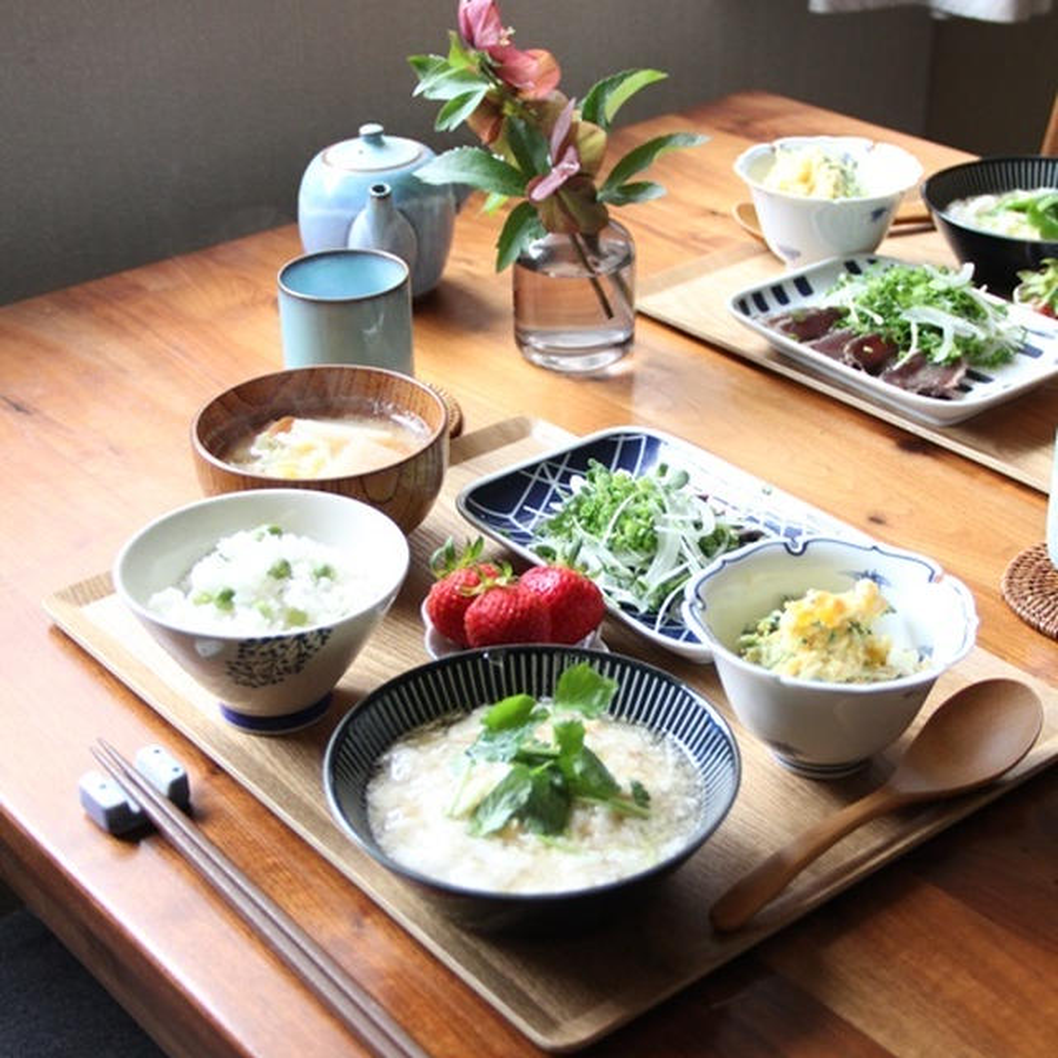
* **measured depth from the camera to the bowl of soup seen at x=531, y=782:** 92 centimetres
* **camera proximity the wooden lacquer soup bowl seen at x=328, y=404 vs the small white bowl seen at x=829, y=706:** the small white bowl
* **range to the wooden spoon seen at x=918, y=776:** 100 centimetres
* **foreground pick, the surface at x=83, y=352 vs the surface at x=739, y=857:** the surface at x=739, y=857
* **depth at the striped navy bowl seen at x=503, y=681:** 101 centimetres
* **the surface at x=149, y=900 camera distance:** 96 centimetres
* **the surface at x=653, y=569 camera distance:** 112 centimetres
